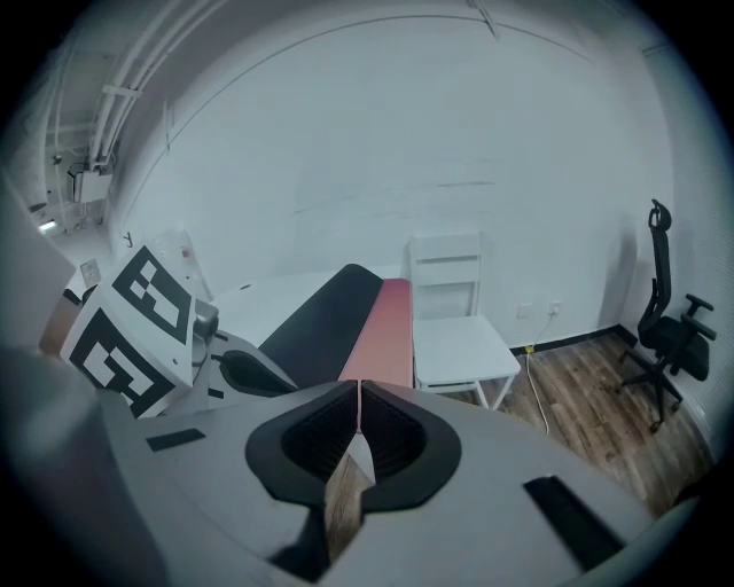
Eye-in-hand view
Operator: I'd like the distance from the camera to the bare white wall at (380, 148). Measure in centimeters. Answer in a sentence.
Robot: It's about 62.1 cm away.
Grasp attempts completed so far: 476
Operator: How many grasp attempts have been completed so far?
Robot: 476 grasp attempts
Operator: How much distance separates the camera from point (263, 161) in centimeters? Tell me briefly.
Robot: Somewhere near 69.5 cm.
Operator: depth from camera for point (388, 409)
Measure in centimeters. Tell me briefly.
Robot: Around 7.5 cm.
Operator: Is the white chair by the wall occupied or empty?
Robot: Empty
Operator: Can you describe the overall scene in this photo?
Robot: A wide fisheye view shows a room with pale walls and a wood-look floor, seen from a gripper whose black-tipped jaws are in the foreground. A white chair stands against the back wall beside a black and pink surface, and a black office chair is on the right. Black-and-white square markers are visible on the left, with pipes running overhead.
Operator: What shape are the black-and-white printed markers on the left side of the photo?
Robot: Square
